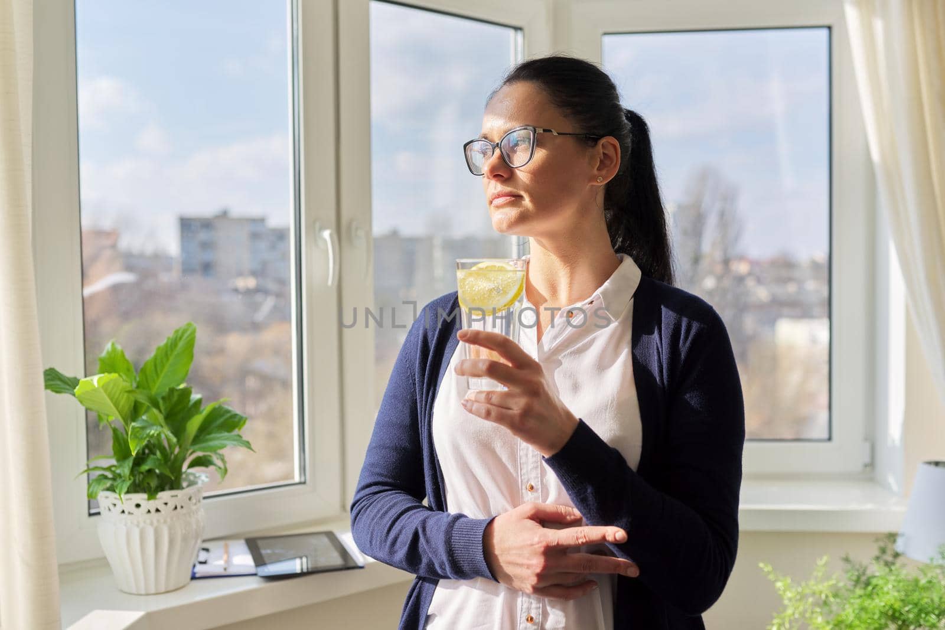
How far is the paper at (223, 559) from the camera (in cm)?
190.5
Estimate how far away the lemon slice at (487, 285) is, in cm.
109.1
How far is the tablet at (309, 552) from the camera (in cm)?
192.9
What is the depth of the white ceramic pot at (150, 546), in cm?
168.9
